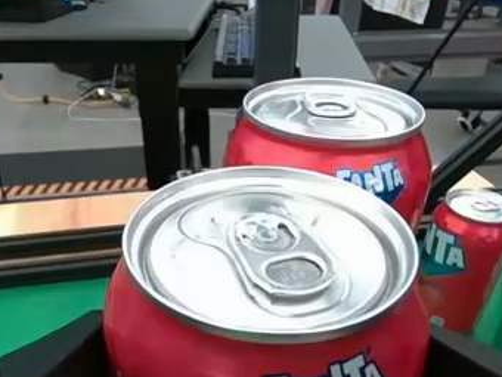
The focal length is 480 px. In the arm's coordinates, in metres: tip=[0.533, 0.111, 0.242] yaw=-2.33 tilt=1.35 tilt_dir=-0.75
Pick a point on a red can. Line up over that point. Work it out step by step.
Red can: pixel (471, 235)
Where the gripper would land: (259, 340)
Offset right in the picture ≈ 0.188 m
Offset up in the picture ≈ 0.248 m
Picture right, in the arm's axes = (cos(yaw), sin(yaw)) = (cos(-2.33), sin(-2.33)) = (-0.688, -0.725)
Picture up, in the arm's axes = (-sin(yaw), cos(yaw)) = (0.725, -0.688)
Move = offset right × picture right + offset up × picture up = 0.188 × (-0.688, -0.725) + 0.248 × (0.725, -0.688) = (0.050, -0.307) m
Target = tip + move = (0.533, 0.111) + (0.050, -0.307) = (0.583, -0.196) m
Length of the move = √(0.050² + (-0.307)²) = 0.311 m
Lined up before the move (within 0.02 m)? 0.311 ≥ 0.02, so no
